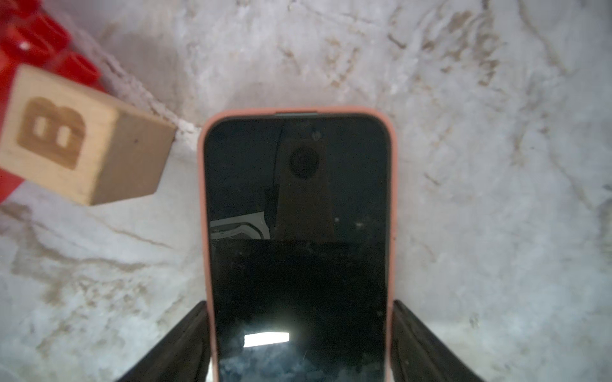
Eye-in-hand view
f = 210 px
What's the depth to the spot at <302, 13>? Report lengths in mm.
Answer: 85
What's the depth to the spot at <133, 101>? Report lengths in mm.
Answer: 87
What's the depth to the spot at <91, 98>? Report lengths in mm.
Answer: 60
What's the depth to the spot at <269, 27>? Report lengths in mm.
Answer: 86
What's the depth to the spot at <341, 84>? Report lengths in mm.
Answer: 88
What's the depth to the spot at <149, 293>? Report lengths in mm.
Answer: 97
